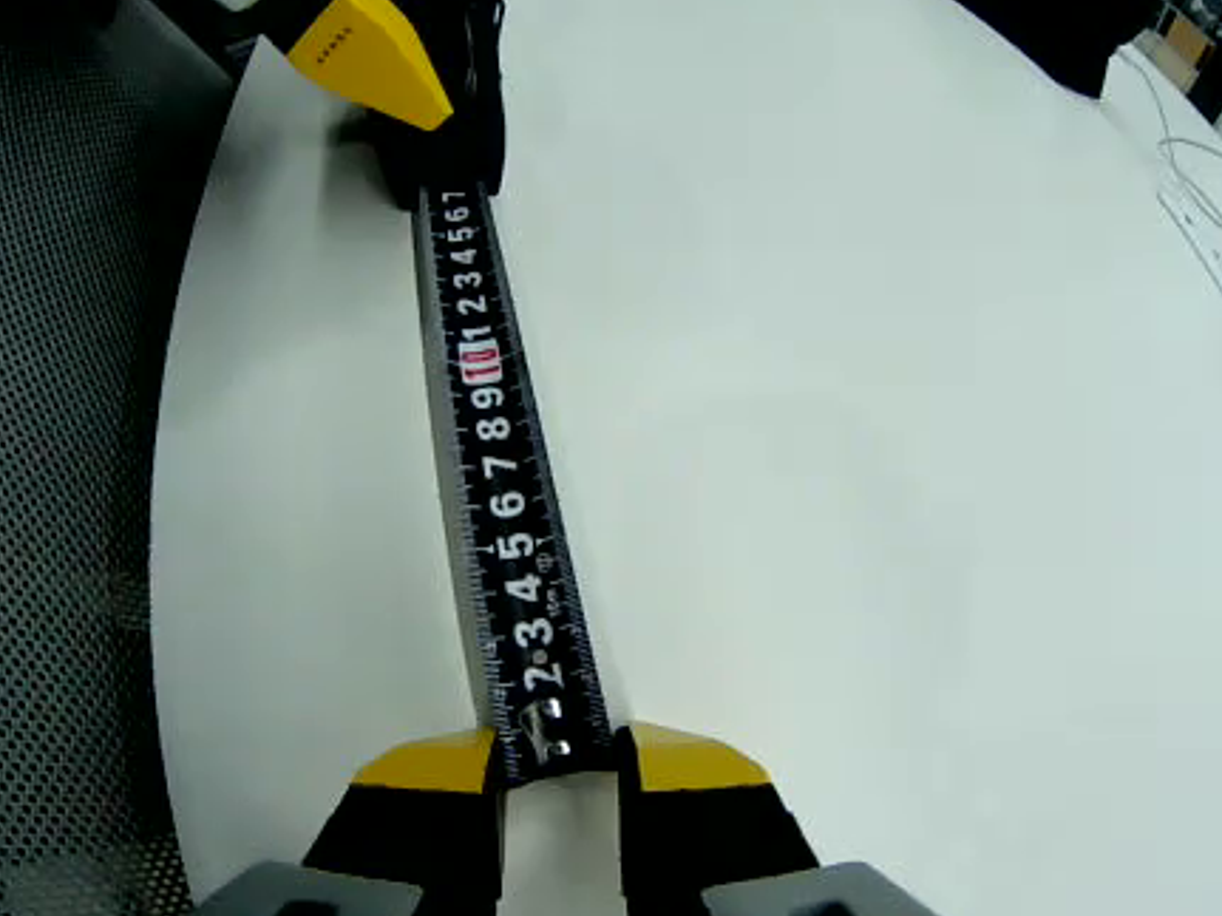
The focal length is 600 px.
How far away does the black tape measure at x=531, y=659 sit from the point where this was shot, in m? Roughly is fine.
0.12 m from the camera.
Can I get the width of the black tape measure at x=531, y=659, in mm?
That'd be about 26 mm.
